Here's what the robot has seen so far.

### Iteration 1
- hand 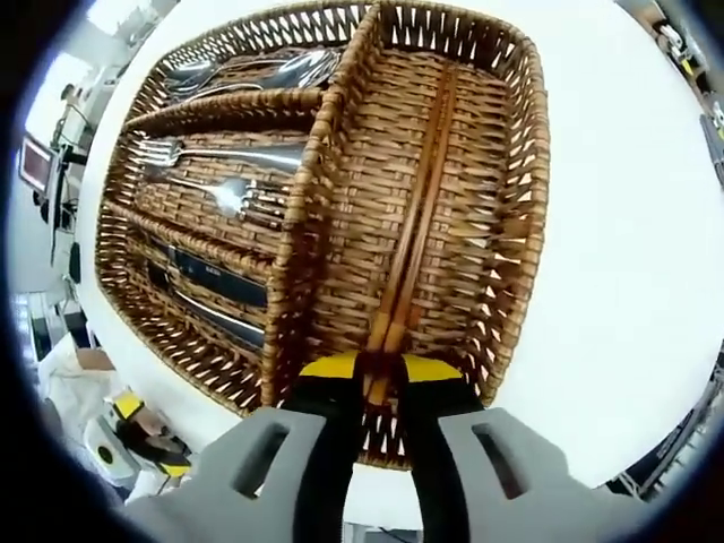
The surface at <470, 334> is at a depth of 0.12m.

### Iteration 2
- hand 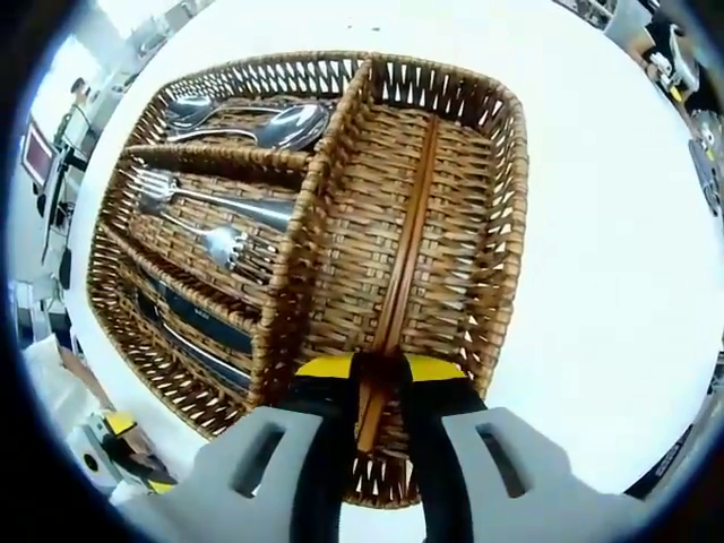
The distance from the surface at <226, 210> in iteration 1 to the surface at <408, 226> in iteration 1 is 0.12m.

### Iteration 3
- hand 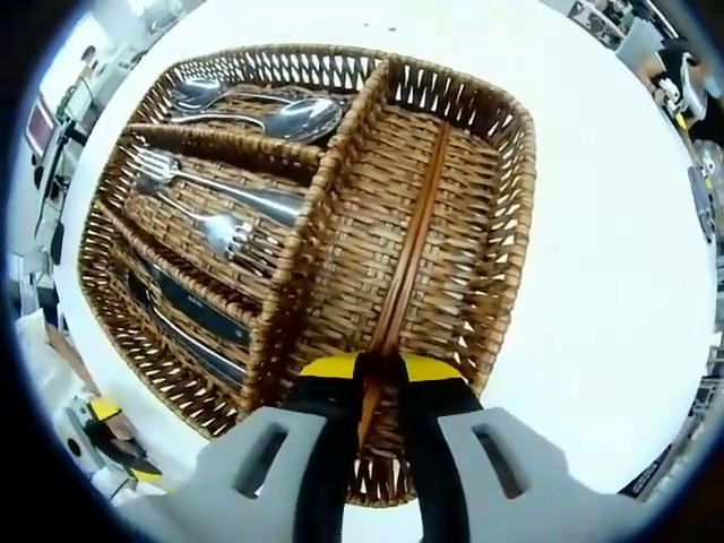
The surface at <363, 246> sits 0.13m from the camera.

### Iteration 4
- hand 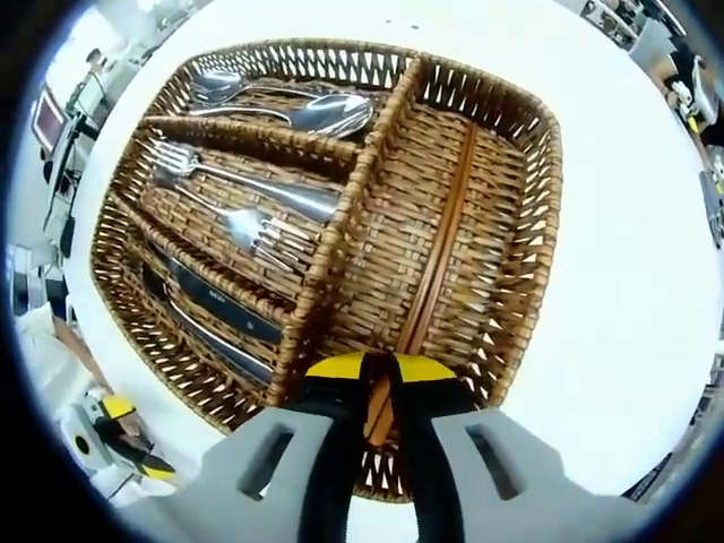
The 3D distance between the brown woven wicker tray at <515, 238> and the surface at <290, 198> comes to 0.14m.
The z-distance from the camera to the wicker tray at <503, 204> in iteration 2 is 0.11m.
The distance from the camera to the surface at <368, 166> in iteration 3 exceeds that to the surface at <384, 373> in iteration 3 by 0.02m.
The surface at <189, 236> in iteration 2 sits 0.14m from the camera.
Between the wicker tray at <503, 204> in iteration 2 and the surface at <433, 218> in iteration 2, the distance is 0.04m.
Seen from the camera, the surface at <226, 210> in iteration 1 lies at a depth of 0.14m.
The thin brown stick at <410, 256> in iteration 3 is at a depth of 0.13m.
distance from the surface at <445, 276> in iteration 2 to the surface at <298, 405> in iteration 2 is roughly 0.10m
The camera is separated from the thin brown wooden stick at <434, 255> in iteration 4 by 0.13m.
